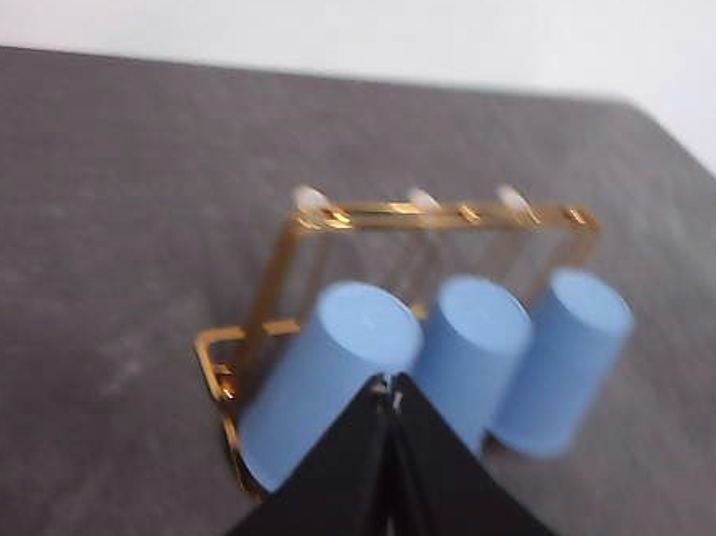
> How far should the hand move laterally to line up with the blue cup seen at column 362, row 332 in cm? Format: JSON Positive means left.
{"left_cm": 1.5}
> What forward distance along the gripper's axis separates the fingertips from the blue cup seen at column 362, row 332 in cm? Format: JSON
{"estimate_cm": 22.4}
